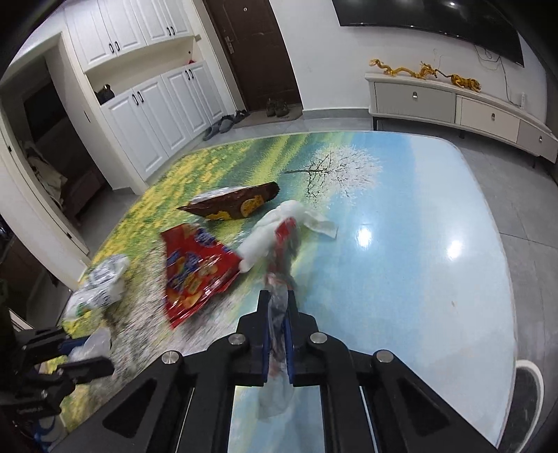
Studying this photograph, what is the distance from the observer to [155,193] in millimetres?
376

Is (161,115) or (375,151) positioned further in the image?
(161,115)

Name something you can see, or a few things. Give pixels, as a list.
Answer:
- grey tiled floor (523,194)

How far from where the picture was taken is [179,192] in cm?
33.7

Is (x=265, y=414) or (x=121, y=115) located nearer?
(x=265, y=414)

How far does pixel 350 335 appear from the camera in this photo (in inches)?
5.01

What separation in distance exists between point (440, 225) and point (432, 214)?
0.016 metres

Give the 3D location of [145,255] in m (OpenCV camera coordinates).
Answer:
(-0.175, 0.017, 0.251)

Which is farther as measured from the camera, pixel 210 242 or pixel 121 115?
pixel 121 115

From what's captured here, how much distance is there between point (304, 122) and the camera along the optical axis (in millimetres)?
1649

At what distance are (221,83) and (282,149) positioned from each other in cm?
252.3

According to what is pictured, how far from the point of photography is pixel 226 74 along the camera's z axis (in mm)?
1947

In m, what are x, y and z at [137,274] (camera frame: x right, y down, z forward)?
(-0.176, 0.040, 0.231)

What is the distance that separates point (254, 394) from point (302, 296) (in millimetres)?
80

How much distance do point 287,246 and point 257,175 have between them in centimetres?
16.0

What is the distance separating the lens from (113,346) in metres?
0.166

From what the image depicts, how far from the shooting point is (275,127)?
1736 mm

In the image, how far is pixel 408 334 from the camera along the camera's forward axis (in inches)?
4.46
